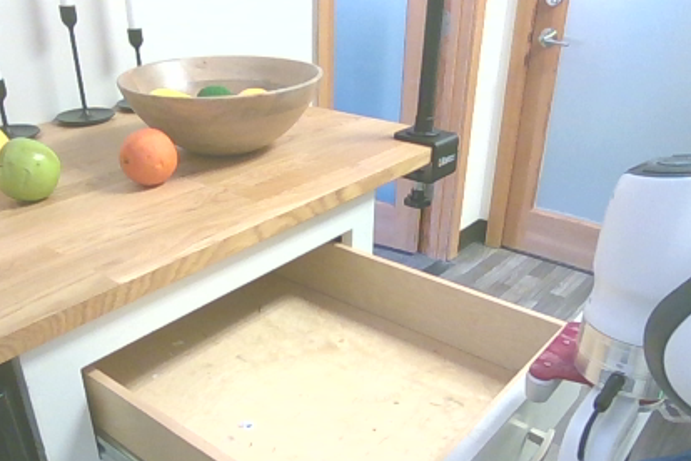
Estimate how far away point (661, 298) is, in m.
0.462
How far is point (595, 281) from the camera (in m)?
0.504
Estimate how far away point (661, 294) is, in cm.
46.0
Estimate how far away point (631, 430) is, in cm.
52.5
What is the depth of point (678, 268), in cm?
45.0
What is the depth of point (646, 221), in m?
0.450
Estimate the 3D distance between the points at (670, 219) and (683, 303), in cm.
8.6
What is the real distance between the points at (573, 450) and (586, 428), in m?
0.028
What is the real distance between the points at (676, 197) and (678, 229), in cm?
2.2
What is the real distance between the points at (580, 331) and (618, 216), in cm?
10.5
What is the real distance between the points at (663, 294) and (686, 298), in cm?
8.7
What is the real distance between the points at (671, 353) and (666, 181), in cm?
12.5
